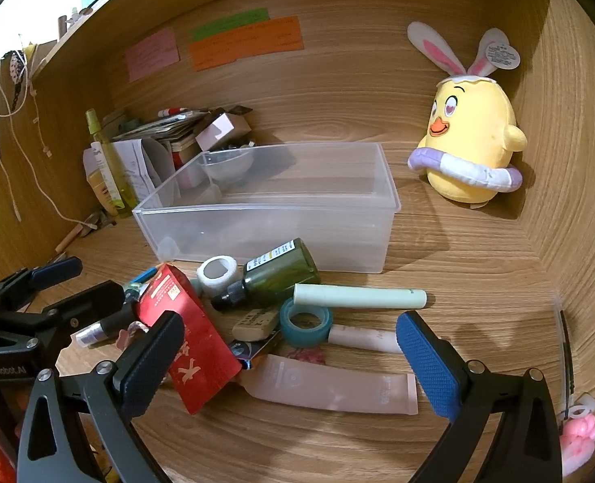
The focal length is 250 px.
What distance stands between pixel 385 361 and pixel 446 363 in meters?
0.103

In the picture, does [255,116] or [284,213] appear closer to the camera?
[284,213]

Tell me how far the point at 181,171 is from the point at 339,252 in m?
0.229

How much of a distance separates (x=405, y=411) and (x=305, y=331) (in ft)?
0.301

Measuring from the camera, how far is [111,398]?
4.7 cm

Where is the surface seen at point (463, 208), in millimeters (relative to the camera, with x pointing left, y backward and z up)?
(-228, -287, 46)

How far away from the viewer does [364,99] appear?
1.155ft

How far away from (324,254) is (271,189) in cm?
17.8

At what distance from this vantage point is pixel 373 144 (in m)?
0.292

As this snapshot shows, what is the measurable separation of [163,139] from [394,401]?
1.460 ft

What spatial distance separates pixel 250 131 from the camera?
1.400ft

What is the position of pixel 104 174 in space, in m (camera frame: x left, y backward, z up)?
(0.339, -0.334, 0.120)

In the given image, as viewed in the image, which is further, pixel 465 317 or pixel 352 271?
pixel 352 271

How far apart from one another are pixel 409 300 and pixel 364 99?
12.92 inches

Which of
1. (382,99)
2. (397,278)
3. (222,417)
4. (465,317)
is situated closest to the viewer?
(222,417)

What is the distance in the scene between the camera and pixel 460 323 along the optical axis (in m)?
0.167

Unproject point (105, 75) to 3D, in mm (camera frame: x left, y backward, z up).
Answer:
(459, -368, 407)

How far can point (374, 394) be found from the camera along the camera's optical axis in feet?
0.444

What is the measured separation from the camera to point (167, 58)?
0.348 meters

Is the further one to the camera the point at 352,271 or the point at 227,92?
the point at 227,92

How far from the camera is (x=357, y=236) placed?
0.200 meters

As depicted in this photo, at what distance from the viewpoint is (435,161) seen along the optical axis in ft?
0.799

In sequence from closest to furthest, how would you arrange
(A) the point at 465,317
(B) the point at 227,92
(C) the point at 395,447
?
1. (C) the point at 395,447
2. (A) the point at 465,317
3. (B) the point at 227,92
